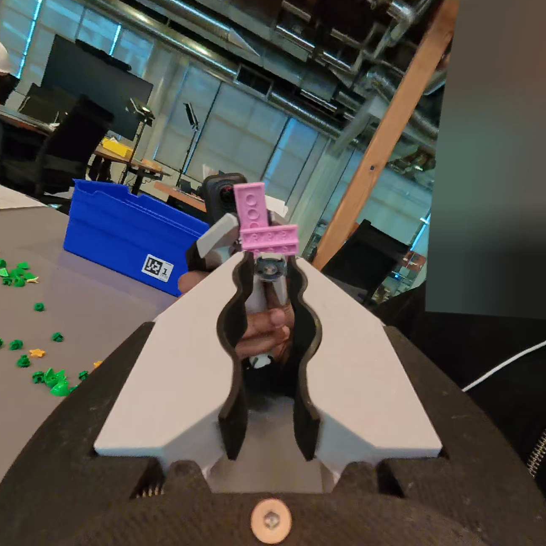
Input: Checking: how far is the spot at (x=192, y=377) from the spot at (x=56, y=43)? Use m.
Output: approx 6.881 m
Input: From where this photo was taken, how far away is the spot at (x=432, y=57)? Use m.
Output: Estimated at 2.719 m.
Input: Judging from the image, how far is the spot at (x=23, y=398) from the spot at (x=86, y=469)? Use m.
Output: roughly 0.216 m
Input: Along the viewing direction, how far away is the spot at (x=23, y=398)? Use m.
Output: Roughly 0.222 m from the viewpoint.
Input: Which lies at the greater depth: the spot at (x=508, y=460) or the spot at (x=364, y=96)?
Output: That's the spot at (x=364, y=96).
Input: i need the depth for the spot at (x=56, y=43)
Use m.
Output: The depth is 5.196 m.
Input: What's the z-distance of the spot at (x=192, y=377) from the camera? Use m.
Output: I'd say 0.077 m.
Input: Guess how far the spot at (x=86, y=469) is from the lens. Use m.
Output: About 0.059 m from the camera.
